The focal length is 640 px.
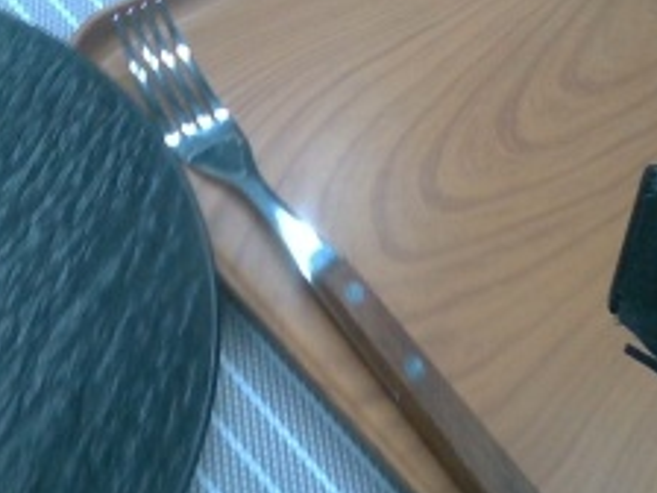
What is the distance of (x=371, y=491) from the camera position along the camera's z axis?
0.178 meters

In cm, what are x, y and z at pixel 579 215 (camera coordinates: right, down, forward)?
(9.0, -1.1, 24.3)

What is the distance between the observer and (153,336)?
158mm

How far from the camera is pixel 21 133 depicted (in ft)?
0.577

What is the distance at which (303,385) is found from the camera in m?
0.185

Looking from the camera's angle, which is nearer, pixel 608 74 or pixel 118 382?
pixel 118 382

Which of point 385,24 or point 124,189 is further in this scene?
point 385,24

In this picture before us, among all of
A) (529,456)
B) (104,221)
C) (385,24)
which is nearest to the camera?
(104,221)

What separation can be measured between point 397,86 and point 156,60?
0.090 metres

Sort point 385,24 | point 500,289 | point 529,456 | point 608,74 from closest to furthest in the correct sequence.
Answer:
point 529,456 → point 500,289 → point 385,24 → point 608,74

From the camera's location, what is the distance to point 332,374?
0.185m

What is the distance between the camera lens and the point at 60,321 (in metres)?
0.156

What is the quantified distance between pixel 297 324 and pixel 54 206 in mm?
77

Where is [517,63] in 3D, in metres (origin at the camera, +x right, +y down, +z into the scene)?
(0.076, -0.075, 0.270)

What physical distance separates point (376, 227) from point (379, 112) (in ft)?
0.159

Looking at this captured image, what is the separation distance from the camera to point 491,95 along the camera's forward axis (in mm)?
257

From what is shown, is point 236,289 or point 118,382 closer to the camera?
point 118,382

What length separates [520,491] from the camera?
0.178 metres

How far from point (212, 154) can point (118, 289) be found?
2.42 inches

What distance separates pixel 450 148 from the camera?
23.9 cm

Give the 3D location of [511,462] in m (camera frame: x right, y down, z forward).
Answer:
(0.050, 0.059, 0.182)

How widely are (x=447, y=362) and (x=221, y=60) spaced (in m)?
0.129

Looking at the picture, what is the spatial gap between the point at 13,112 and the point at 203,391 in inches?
3.94
